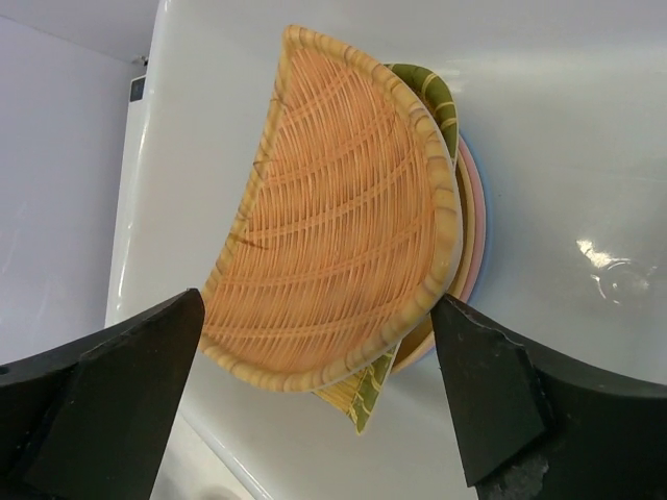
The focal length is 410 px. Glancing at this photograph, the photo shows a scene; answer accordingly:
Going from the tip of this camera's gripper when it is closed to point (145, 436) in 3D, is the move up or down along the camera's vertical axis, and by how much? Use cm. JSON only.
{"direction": "down", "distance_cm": 3.1}

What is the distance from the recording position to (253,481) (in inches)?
8.50

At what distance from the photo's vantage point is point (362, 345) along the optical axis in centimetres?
19.3

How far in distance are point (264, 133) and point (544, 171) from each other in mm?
191

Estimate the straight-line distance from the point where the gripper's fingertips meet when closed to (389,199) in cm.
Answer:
10.5

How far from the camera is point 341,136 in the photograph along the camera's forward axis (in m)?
0.26

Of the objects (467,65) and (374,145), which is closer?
(374,145)

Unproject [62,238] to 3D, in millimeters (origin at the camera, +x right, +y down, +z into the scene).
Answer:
(-460, -31, 684)

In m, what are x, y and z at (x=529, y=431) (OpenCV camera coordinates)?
(0.037, 0.033, 0.077)

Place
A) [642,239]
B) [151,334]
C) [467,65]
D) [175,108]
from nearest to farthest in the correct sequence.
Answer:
1. [151,334]
2. [642,239]
3. [467,65]
4. [175,108]

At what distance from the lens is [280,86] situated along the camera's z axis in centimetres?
28.2

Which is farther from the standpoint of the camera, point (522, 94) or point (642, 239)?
point (522, 94)

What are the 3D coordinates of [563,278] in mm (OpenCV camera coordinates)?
(131, 13, 231)

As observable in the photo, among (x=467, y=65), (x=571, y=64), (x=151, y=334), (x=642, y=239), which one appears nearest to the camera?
(x=151, y=334)

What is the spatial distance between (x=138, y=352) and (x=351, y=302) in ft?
0.53

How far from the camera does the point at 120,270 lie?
1.140 feet

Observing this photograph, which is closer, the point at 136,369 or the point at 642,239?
the point at 136,369

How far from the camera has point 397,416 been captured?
301 mm

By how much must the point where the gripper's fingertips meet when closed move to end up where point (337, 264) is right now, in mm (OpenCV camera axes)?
(8, -12, 116)

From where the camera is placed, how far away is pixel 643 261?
204 mm

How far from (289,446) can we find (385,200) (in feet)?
0.51

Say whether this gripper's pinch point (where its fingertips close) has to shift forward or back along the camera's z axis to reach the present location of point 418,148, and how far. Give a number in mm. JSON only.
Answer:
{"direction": "forward", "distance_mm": 46}

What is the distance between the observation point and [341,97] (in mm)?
252

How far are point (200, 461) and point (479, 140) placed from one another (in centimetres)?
46.0

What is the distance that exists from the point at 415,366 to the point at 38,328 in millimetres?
680

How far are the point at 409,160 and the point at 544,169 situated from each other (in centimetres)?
9.1

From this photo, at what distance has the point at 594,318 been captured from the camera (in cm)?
22.0
